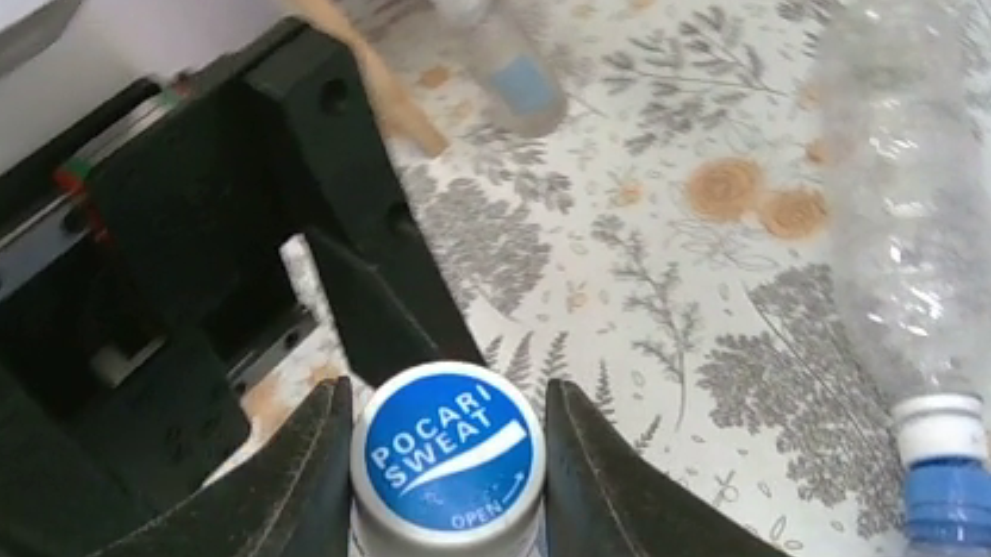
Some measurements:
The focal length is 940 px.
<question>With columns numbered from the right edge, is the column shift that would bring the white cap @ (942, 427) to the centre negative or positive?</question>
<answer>positive</answer>
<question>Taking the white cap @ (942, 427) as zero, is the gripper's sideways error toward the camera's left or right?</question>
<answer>left</answer>
